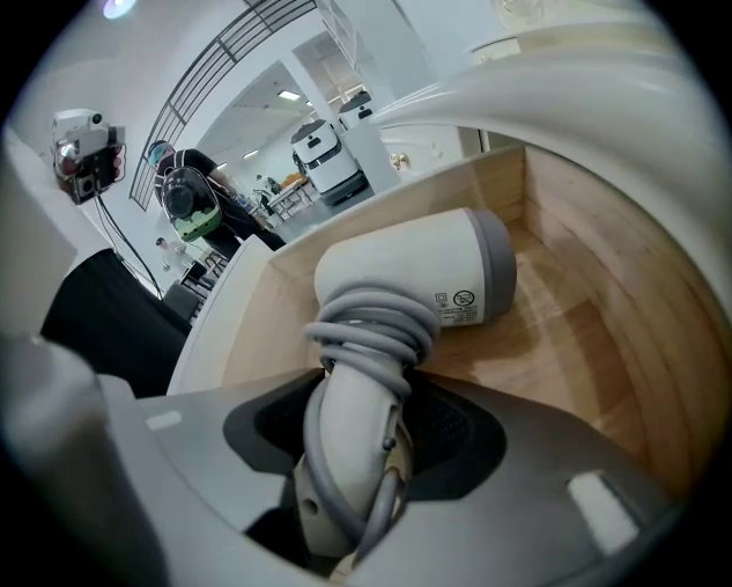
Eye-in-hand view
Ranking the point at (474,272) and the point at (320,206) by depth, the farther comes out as the point at (320,206).
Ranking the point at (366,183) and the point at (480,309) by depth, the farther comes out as the point at (366,183).
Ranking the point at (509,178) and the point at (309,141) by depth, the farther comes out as the point at (309,141).
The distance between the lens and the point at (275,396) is three inches.
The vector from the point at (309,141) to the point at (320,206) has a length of forty-two inches.
